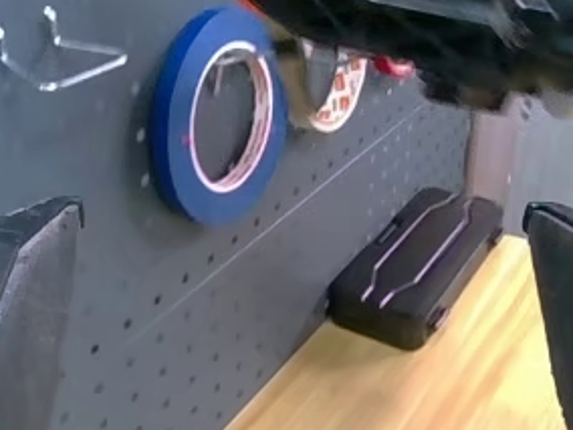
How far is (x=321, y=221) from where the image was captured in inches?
23.06

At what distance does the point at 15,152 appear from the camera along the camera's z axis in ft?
1.047

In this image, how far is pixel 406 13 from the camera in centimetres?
23.9

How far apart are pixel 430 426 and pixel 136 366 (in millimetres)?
214

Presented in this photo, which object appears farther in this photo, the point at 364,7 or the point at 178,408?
the point at 178,408

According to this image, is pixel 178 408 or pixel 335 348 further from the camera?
pixel 335 348

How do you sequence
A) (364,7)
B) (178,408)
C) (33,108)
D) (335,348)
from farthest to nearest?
(335,348)
(178,408)
(33,108)
(364,7)

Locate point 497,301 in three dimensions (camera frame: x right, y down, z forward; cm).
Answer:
(17.1, 7.0, 66.2)

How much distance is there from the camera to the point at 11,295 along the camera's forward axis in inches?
3.70

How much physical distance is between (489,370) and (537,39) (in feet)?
1.244

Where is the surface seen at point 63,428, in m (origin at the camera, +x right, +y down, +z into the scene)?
(-0.110, 0.105, 0.389)

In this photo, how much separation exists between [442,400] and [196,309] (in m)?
0.198

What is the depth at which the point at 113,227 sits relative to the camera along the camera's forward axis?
0.386 metres

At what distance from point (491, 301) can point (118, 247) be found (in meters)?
0.372

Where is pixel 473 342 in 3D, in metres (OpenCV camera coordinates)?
(0.140, 0.096, 0.614)

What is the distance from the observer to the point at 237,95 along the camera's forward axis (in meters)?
0.446

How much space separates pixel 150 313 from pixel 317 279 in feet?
0.666

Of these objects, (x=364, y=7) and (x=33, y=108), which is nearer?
(x=364, y=7)

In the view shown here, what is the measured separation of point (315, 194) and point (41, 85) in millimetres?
279

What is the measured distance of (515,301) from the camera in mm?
662

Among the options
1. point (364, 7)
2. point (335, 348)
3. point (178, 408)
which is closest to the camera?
point (364, 7)

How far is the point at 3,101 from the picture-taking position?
1.009 feet

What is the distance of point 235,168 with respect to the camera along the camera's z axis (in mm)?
453
